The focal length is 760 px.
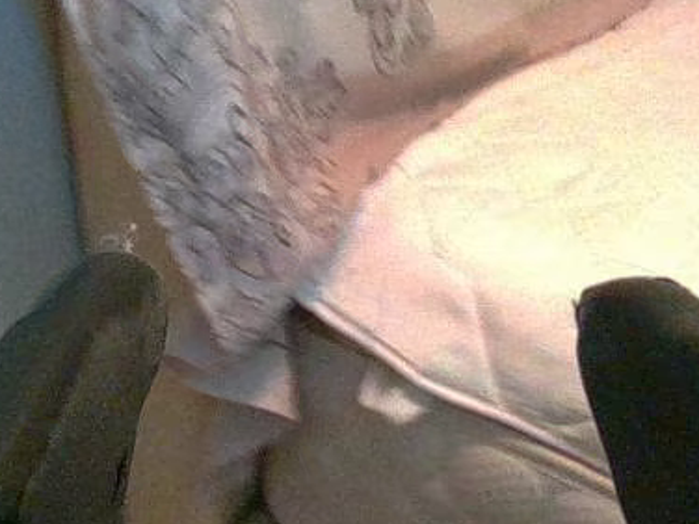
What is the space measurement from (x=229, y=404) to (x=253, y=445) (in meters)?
0.050

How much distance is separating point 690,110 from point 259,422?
1.896 ft

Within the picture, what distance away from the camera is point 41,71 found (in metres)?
0.536

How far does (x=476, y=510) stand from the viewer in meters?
0.523

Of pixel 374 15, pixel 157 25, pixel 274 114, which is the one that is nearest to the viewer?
pixel 157 25

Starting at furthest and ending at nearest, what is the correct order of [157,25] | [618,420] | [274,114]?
1. [274,114]
2. [157,25]
3. [618,420]

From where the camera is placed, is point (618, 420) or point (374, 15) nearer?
point (618, 420)

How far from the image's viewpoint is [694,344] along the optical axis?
8.1 cm

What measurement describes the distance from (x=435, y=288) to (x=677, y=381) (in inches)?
17.48

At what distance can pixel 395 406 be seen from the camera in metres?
0.513

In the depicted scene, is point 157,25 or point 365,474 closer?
point 157,25

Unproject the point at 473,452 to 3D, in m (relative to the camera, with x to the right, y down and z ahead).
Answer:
(0.081, 0.125, 0.509)

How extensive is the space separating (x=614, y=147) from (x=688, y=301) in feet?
2.214

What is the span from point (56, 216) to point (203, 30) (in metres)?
0.235

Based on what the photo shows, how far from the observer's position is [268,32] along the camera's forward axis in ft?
1.675

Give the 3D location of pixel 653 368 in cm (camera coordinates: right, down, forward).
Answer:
(3.3, 1.2, 8.6)

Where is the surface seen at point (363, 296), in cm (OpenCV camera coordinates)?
(0.9, 2.4, 52.9)

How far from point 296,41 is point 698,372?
1.627ft

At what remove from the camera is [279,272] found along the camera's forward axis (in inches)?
19.22

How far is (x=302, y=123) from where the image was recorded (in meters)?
0.553

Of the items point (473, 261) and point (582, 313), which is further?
point (473, 261)

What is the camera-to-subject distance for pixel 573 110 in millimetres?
797

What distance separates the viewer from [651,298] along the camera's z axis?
9.4 centimetres
